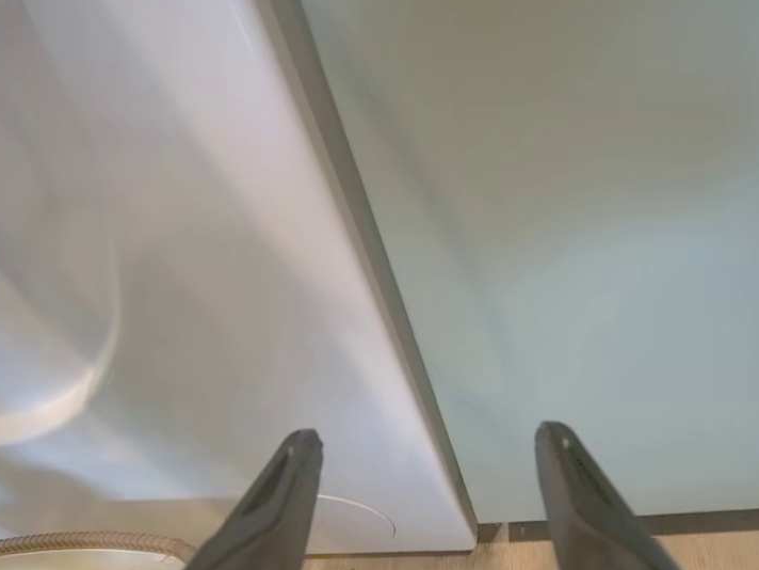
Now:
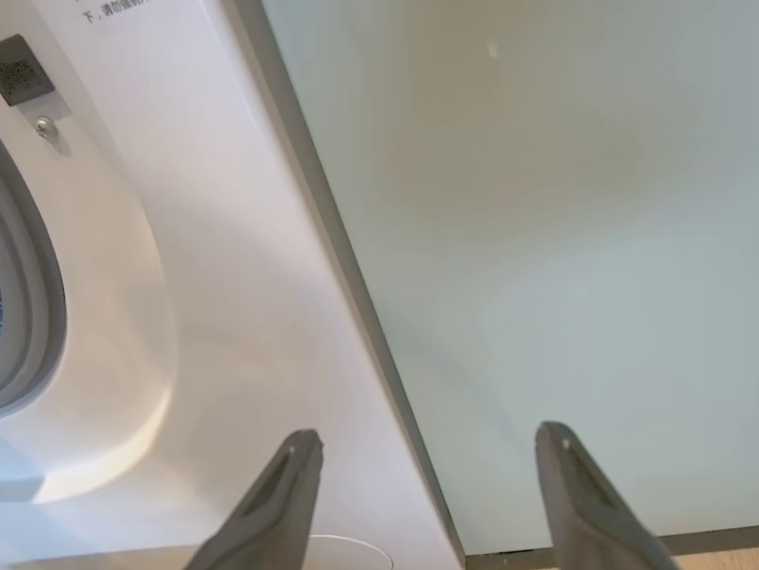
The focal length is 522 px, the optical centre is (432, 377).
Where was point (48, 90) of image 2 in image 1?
out of view
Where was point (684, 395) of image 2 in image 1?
out of view
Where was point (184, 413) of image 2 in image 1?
[129, 348]
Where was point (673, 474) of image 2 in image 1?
[740, 443]
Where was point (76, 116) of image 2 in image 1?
out of view
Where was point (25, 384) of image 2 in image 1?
out of view
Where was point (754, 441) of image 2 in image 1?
out of view
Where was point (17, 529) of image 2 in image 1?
out of view
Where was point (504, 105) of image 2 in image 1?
out of view
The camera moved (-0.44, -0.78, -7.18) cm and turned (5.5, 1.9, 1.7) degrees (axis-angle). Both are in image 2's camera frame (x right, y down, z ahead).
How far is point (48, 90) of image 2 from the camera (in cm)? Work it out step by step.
In image 1: out of view, so can't triangulate
Estimated depth ≈ 20.4 cm
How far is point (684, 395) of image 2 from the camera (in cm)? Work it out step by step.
In image 1: out of view, so can't triangulate
Estimated depth ≈ 30.2 cm
